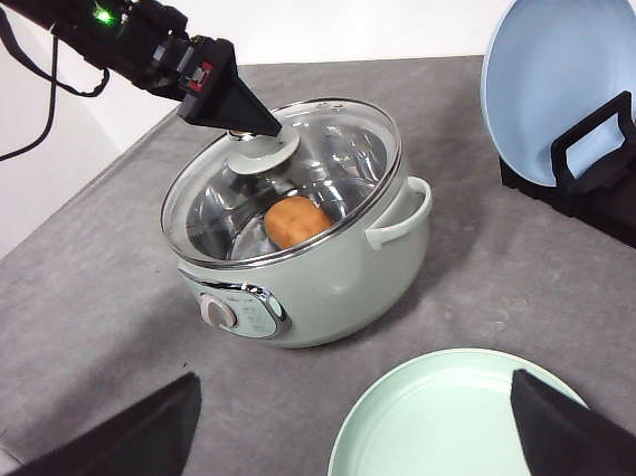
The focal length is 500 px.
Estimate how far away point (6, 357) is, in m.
0.636
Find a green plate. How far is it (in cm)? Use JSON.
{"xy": [427, 463], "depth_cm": 38.3}
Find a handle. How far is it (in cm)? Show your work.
Position in the image: (377, 235)
Edges: (375, 250), (427, 184)
Span in pixels = √((427 − 375)² + (250 − 184)²) = 84 px
Physical span ≈ 7.2 cm
Distance from the camera = focal length × physical span ÷ span in pixels = 500 × 7.2 ÷ 84 = 42.9 cm
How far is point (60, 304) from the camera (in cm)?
67.6
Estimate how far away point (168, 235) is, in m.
0.466
